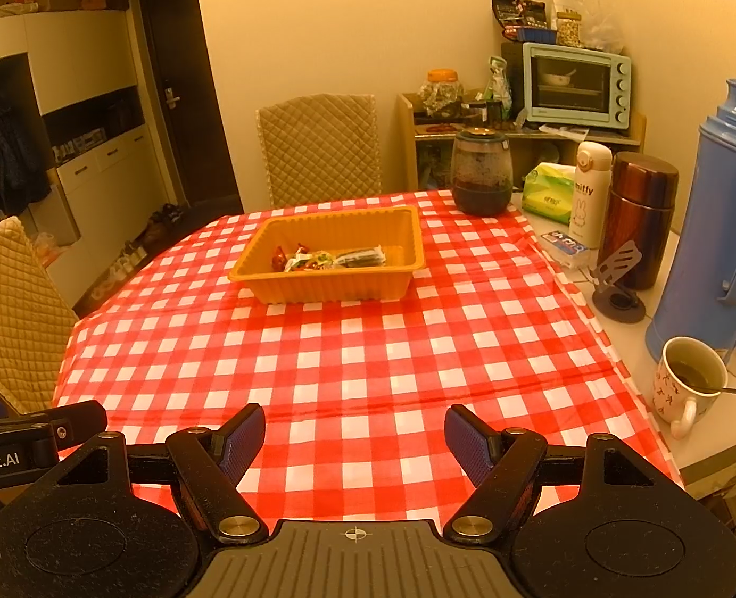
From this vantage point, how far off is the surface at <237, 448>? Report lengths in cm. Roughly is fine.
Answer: 10 centimeters
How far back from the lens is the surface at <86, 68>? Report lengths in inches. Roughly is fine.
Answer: 74 inches
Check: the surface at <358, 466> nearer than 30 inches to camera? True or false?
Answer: true
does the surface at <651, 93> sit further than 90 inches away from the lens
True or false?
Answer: false
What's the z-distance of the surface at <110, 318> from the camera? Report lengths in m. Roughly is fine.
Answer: 0.60 meters
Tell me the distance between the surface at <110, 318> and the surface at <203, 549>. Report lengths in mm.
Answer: 693 millimeters
